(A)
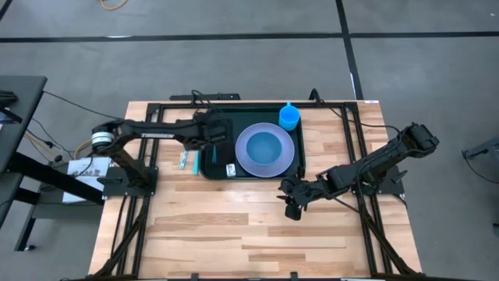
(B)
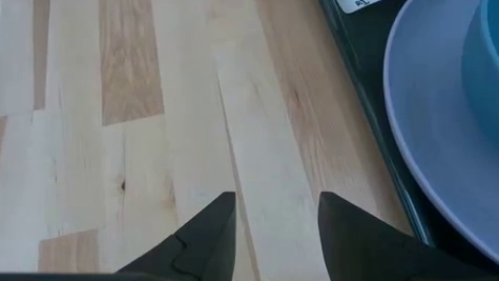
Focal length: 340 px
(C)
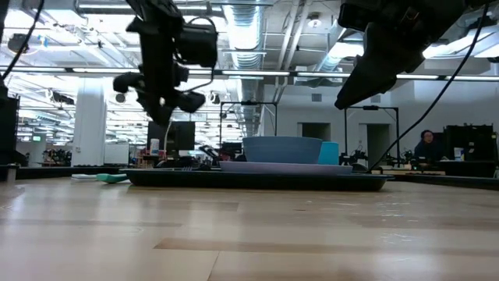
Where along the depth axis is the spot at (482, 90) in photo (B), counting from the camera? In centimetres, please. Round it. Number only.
17
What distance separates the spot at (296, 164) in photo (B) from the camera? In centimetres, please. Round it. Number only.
23
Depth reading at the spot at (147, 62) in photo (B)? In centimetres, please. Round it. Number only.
27
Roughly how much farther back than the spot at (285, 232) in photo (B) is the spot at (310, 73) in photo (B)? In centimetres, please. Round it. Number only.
6
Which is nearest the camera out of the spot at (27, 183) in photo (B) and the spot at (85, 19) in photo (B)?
spot at (27, 183) in photo (B)
